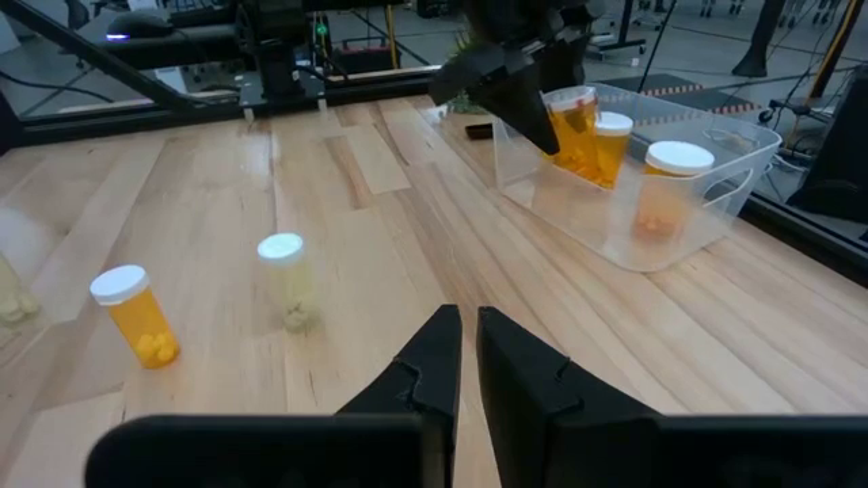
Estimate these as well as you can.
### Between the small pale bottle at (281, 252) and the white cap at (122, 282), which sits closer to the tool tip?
the small pale bottle

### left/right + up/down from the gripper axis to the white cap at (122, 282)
left 0.182 m / down 0.048 m

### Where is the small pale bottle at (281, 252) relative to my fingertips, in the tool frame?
left 0.100 m / down 0.040 m / forward 0.148 m

